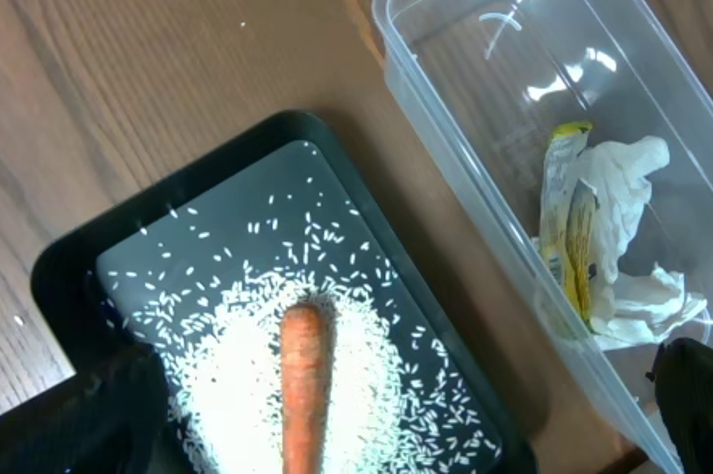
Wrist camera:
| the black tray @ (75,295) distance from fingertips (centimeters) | 30 |
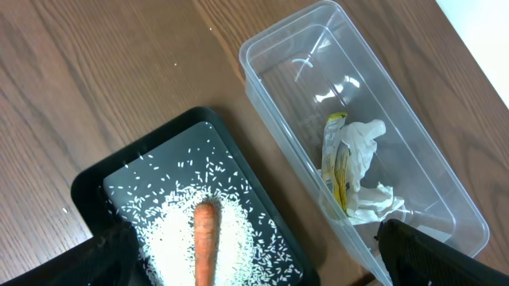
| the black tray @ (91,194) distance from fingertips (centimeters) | 30 |
